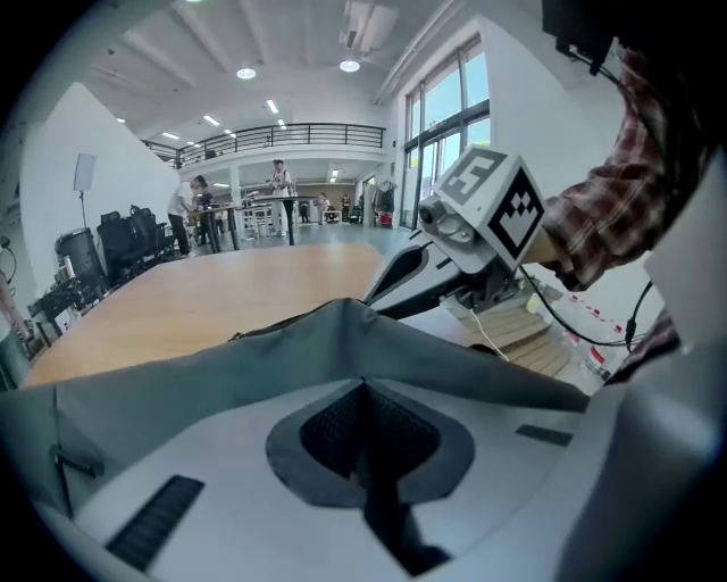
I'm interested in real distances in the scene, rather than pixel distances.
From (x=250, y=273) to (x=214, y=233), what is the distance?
3011 mm

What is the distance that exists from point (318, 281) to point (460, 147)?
3.946 meters

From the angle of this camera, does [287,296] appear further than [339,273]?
No

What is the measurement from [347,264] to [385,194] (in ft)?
17.549

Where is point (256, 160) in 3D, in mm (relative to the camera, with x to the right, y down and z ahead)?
(-3353, -4253, 4131)

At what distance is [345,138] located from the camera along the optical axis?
4.569 m

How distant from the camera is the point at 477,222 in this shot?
10.4 cm

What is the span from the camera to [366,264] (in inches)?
18.71

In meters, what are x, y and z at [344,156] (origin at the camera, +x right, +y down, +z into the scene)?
(-0.551, -4.541, 4.740)

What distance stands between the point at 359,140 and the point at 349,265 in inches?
262.41

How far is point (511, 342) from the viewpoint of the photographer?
0.967m

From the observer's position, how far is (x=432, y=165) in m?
3.317

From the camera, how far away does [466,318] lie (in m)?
1.181

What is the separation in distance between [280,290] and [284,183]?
3915 millimetres

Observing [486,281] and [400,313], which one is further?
[400,313]

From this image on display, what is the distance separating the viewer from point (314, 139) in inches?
173.02

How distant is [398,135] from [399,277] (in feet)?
20.087

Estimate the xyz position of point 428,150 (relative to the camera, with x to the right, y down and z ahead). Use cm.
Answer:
(164.4, -351.6, 331.3)

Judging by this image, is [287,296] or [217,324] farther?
[287,296]

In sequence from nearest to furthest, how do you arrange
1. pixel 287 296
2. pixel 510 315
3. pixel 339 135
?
1. pixel 287 296
2. pixel 510 315
3. pixel 339 135

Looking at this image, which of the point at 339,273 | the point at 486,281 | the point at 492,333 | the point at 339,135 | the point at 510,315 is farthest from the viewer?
the point at 339,135

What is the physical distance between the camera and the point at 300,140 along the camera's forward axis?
4296mm

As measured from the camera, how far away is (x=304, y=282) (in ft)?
1.171
